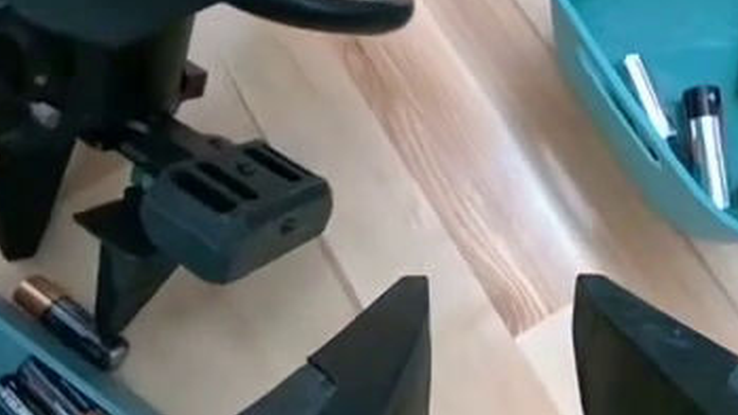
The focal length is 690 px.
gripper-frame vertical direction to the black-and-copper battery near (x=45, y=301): down
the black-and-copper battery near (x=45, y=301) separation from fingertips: 237 mm
